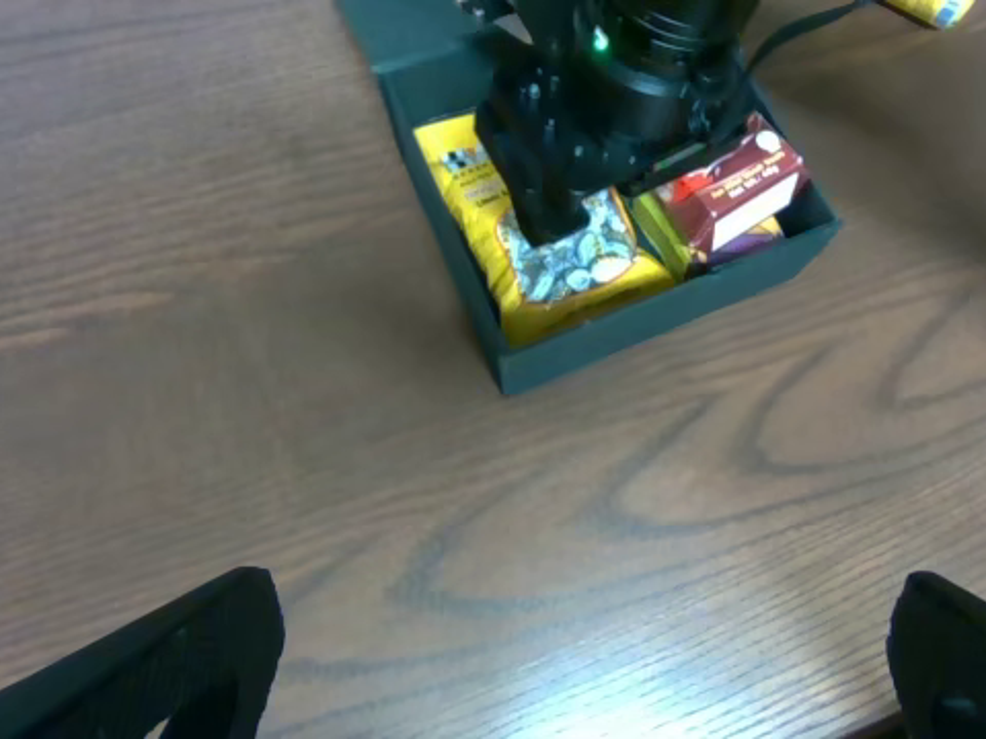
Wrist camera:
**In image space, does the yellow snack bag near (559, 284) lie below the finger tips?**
No.

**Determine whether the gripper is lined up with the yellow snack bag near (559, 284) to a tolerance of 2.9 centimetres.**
No.

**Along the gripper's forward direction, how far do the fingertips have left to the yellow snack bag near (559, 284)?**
29.7 centimetres.

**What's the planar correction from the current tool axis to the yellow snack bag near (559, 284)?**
1.3 centimetres left / 5.2 centimetres down.

